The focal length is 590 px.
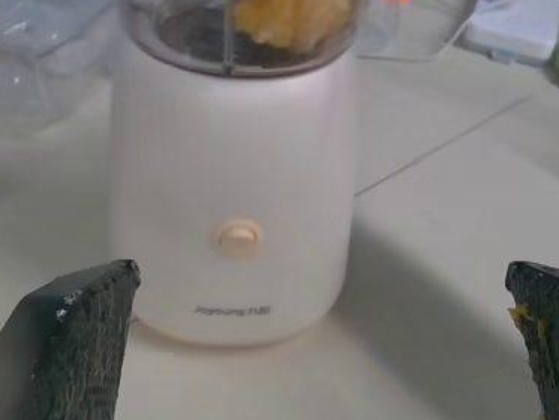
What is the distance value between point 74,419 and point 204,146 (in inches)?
7.39

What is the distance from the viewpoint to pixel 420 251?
38.0 cm

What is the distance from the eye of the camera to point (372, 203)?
413mm

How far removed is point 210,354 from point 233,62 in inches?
6.20

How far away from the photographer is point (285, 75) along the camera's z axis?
0.24 meters

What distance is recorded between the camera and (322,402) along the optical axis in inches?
11.63

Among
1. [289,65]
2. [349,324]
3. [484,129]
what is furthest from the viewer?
[484,129]

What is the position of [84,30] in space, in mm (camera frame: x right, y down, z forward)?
(-167, -153, 504)

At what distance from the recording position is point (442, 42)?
61.4 cm

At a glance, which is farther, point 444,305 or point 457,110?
point 457,110

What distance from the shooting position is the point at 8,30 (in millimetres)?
455

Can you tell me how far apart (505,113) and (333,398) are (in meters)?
0.34

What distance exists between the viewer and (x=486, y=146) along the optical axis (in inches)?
19.01

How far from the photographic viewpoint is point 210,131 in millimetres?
244

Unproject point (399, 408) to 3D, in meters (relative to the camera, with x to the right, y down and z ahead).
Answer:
(0.060, 0.101, 0.295)

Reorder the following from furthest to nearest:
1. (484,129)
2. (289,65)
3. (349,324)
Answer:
(484,129) > (349,324) > (289,65)

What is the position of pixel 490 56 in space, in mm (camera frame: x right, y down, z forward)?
(212, -155, 601)

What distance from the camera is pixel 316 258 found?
0.29 meters

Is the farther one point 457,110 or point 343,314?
point 457,110

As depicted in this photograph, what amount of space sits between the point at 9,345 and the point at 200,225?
0.20m

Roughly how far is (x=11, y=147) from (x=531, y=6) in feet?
1.77

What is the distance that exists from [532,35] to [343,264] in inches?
15.84

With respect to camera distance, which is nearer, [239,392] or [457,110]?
[239,392]
